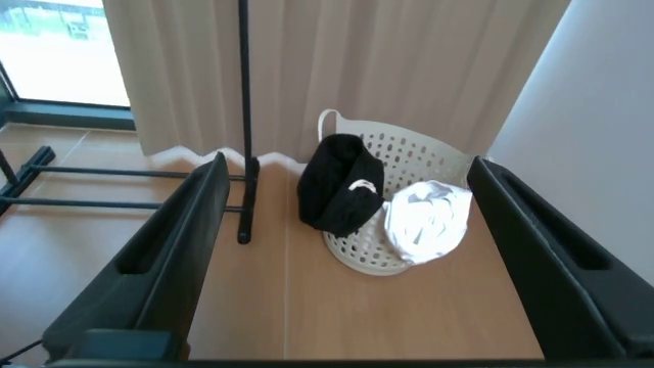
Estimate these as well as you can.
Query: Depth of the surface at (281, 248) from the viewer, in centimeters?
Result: Looks like 104.4 cm.
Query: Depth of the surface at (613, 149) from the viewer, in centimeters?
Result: Looks like 88.0 cm.
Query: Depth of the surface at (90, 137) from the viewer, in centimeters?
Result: Looks like 134.4 cm.
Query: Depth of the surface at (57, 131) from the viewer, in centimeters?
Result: Looks like 134.9 cm.
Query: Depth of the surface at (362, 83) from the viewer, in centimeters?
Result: Looks like 113.3 cm.
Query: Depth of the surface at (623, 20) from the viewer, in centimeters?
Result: Looks like 86.8 cm.
